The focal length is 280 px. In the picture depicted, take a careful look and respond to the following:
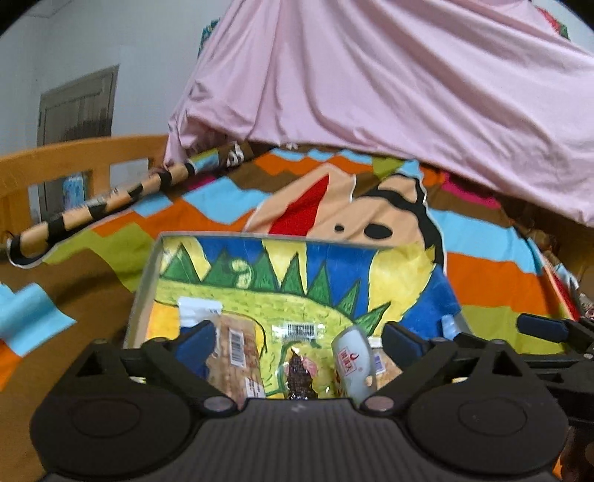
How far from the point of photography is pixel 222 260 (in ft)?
0.995

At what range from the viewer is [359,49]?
0.539 metres

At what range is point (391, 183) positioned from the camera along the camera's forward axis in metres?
0.430

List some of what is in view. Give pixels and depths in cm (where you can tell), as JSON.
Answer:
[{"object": "barcode", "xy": [238, 356], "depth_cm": 19.8}, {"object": "striped cartoon blanket", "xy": [483, 274], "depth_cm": 35.7}, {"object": "clear packet", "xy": [297, 330]}, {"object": "dark snack", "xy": [299, 378], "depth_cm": 22.2}, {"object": "open box", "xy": [149, 282], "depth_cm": 24.3}, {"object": "wooden rail", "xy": [74, 156], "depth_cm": 31.8}]

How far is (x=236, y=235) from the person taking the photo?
30.9 cm

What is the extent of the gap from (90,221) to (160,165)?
332mm

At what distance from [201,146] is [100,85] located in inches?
38.72

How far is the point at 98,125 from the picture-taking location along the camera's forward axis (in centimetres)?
96.0

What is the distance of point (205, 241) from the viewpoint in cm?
30.0

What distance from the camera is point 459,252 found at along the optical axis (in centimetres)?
38.1

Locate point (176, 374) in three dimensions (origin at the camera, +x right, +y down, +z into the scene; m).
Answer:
(-0.036, 0.034, 0.070)

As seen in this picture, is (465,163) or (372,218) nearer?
(372,218)

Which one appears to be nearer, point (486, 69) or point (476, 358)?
point (476, 358)

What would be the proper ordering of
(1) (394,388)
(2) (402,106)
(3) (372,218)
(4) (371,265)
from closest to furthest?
1. (1) (394,388)
2. (4) (371,265)
3. (3) (372,218)
4. (2) (402,106)

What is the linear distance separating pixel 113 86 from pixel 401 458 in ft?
4.830

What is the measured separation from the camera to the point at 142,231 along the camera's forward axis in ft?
0.926

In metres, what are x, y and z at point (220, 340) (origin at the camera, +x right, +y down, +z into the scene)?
(-0.062, 0.065, 0.203)

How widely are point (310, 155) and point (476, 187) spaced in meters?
0.361
